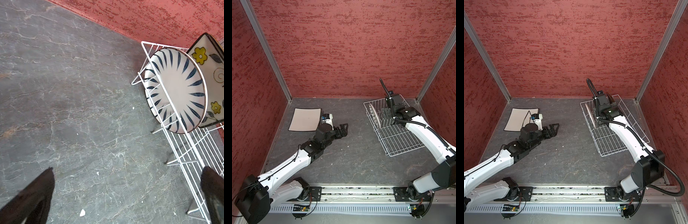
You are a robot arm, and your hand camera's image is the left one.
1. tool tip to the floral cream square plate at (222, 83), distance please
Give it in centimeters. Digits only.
38.7
